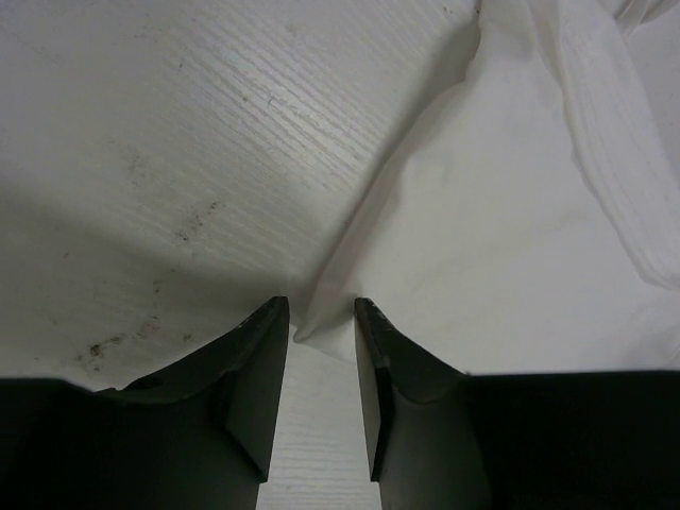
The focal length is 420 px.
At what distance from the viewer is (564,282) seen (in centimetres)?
24.9

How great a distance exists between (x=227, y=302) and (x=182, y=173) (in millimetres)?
46

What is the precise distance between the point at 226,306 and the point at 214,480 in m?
0.078

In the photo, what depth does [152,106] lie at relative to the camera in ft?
0.370

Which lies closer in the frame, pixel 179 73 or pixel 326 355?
pixel 179 73

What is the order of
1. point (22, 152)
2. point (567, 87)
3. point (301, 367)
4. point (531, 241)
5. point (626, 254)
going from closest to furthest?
1. point (22, 152)
2. point (301, 367)
3. point (567, 87)
4. point (531, 241)
5. point (626, 254)

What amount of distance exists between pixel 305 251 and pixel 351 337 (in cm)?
4.6

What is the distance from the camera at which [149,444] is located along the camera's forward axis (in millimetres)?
50

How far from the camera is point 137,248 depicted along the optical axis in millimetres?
123

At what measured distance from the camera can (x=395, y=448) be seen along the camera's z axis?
0.198 ft

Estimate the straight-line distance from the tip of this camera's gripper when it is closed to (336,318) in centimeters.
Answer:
2.0

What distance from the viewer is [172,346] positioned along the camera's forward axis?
13.9 cm

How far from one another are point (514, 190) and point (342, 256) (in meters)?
0.098

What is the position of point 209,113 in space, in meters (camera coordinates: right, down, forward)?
(-0.036, -0.043, 0.121)

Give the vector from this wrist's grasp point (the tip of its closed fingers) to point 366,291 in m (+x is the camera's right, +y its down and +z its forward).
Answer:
(0.019, -0.004, 0.022)

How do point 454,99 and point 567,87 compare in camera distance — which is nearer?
point 454,99

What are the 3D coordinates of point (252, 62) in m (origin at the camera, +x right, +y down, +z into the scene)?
(-0.024, -0.059, 0.122)

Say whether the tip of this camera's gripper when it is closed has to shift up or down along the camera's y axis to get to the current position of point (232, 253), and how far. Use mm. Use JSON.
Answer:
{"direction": "up", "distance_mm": 19}

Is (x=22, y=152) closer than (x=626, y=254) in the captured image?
Yes

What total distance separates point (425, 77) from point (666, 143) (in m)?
0.204

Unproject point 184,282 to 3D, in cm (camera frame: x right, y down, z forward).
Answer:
(-4.8, 0.7, 13.3)

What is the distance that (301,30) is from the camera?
12.6 centimetres

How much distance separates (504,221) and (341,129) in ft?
0.341

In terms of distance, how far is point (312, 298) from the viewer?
6.32 inches

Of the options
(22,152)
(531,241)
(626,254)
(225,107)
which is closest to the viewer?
(22,152)

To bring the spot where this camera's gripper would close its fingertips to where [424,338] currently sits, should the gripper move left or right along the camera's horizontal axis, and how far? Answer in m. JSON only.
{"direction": "right", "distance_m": 0.050}

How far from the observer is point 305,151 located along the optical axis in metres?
0.139
